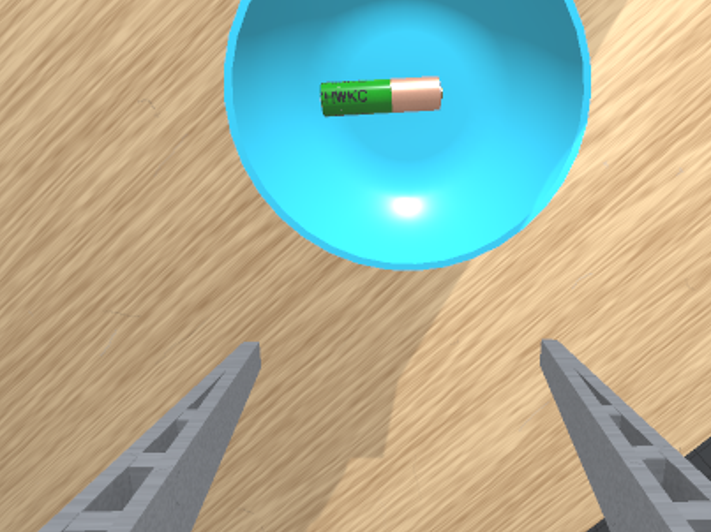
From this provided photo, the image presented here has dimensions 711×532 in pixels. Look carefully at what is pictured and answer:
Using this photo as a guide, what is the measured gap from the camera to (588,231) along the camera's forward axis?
22.8cm

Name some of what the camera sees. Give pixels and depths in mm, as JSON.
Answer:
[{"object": "battery", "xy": [381, 96], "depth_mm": 196}, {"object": "bowl", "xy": [394, 23], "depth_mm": 199}]

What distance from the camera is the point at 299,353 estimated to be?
25.7cm

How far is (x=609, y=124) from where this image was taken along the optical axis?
0.211 metres

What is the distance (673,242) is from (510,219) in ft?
0.327

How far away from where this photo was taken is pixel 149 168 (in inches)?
9.06

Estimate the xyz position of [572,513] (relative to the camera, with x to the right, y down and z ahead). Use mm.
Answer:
(124, 139, 282)

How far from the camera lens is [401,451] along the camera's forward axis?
274 mm

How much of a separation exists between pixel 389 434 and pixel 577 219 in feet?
0.488

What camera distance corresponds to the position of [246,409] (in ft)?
0.883

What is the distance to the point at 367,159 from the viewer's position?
0.219 metres

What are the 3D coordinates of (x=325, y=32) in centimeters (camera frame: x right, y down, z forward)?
(-1.3, -9.8, 19.8)

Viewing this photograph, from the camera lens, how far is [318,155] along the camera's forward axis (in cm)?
21.3
